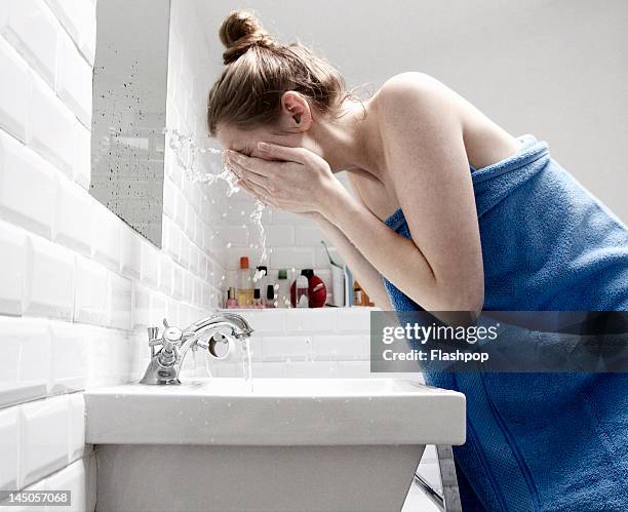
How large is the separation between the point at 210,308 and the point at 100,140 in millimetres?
1470

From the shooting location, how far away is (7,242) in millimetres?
622

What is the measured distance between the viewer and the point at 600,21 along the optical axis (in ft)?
9.36

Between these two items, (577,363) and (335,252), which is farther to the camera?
(335,252)

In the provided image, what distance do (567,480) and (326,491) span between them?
0.29 metres

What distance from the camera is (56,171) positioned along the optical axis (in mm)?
780

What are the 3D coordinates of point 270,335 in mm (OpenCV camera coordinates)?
(-166, 301, 2717)

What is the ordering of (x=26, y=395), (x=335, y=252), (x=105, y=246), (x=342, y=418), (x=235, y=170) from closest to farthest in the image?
(x=26, y=395), (x=342, y=418), (x=105, y=246), (x=235, y=170), (x=335, y=252)

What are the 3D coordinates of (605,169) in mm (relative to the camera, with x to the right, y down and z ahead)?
(1146, -338, 2805)

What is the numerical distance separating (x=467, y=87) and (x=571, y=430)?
2.18m

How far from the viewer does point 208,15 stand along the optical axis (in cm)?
252

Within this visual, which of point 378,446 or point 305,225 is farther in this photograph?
point 305,225

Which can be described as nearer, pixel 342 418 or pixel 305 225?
pixel 342 418

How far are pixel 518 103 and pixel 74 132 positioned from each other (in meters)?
2.34

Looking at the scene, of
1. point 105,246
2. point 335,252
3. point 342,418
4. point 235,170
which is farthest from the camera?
point 335,252

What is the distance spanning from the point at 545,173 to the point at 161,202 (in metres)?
0.85

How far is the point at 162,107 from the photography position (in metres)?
1.60

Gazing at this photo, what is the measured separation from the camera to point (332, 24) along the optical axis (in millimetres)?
2719

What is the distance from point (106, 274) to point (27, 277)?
0.35m

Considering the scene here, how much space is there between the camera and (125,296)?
1.17 metres

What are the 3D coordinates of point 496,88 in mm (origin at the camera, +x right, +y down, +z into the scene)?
(732, -672, 2869)

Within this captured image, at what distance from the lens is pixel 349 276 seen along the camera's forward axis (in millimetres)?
2818

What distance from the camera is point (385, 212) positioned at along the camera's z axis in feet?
4.45
